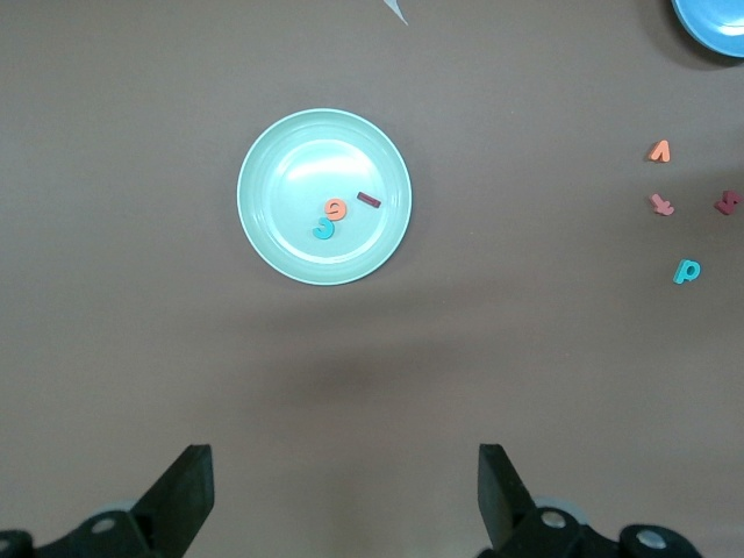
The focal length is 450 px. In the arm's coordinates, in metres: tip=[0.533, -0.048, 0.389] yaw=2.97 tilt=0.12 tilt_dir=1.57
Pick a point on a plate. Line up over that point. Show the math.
Plate: pixel (321, 156)
Going straight down, the gripper lands at: (360, 271)
Gap right in the picture ≈ -0.042 m
Gap up in the picture ≈ 0.133 m
Picture right, in the arm's axes = (cos(yaw), sin(yaw)) = (cos(2.97), sin(2.97)) = (-0.985, 0.171)
Picture up, in the arm's axes = (-sin(yaw), cos(yaw)) = (-0.171, -0.985)
Move = gap right * picture right + gap up * picture up = -0.042 * (-0.985, 0.171) + 0.133 * (-0.171, -0.985) = (0.019, -0.138) m
Target = tip + move = (0.533, -0.048) + (0.019, -0.138) = (0.552, -0.186) m
Length of the move = sqrt(0.019^2 + (-0.138)^2) = 0.139 m
Lined up before the move (within 0.02 m)? 0.139 >= 0.02, so no
